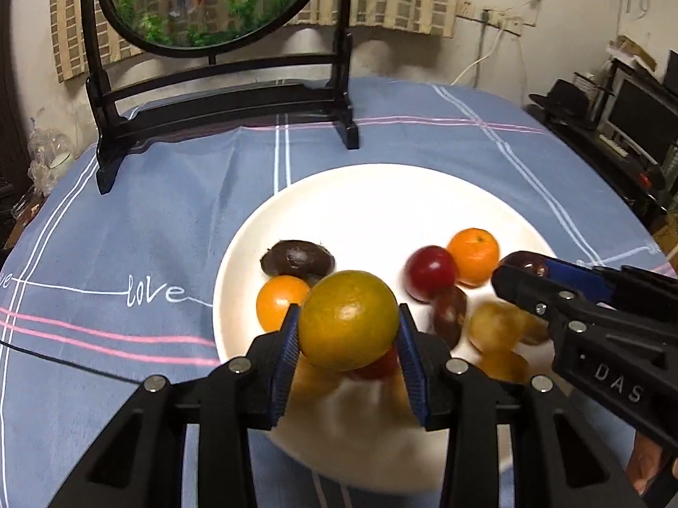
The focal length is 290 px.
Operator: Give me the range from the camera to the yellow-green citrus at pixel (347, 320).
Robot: 9.4 centimeters
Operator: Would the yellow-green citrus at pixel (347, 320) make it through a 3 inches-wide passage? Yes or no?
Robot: yes
